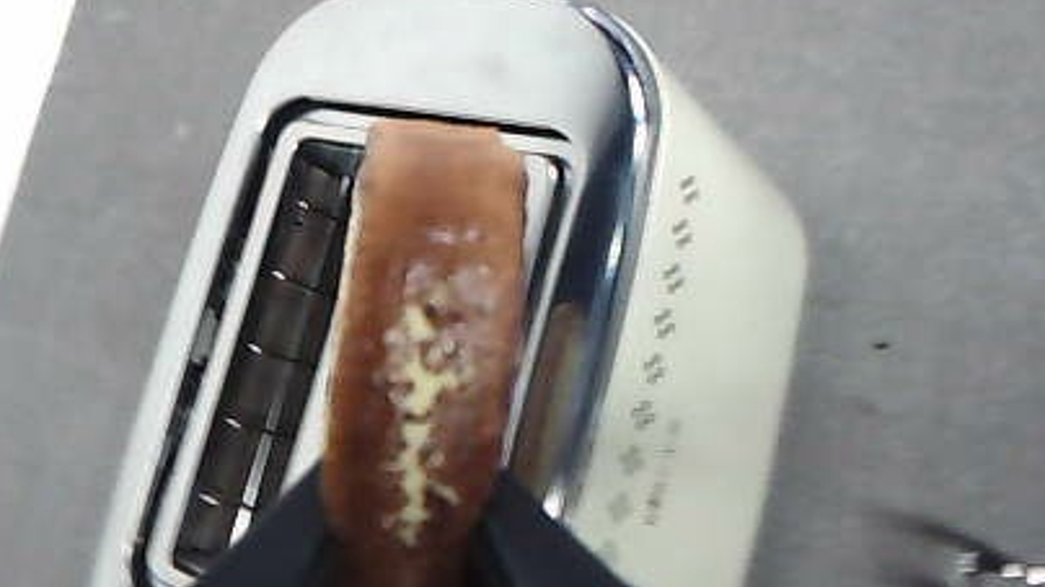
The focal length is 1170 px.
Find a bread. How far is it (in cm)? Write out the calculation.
Pixel: (422, 332)
Endpoints: (324, 484), (486, 501)
Size in pixels = √((486 − 324)² + (501 − 484)²) = 163 px
Physical size ≈ 1.5 cm
Distance from the camera = focal length × physical size / size in pixels = 1170 × 1.5 / 163 = 10.8 cm
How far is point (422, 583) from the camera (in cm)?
10.4
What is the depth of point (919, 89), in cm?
46.1
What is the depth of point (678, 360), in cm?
34.7
